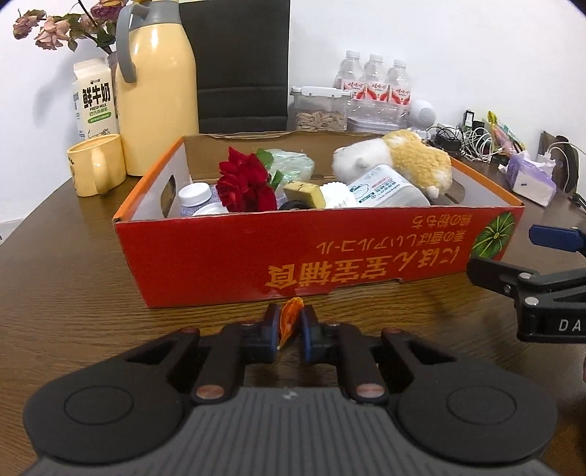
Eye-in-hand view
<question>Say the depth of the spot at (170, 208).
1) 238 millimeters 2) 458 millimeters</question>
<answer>1) 238 millimeters</answer>
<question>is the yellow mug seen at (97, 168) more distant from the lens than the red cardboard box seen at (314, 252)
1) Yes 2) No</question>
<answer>1) Yes</answer>
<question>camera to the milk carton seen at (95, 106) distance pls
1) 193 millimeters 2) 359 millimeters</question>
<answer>2) 359 millimeters</answer>
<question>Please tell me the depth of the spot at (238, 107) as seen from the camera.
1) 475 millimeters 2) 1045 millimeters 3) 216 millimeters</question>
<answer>1) 475 millimeters</answer>
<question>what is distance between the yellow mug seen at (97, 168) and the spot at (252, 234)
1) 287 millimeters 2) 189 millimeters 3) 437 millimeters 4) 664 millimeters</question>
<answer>1) 287 millimeters</answer>
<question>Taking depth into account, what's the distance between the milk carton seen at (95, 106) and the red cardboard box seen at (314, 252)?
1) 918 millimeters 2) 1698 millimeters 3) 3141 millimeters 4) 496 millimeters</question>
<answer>4) 496 millimeters</answer>
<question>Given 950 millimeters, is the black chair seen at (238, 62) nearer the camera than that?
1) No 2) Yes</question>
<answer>2) Yes</answer>
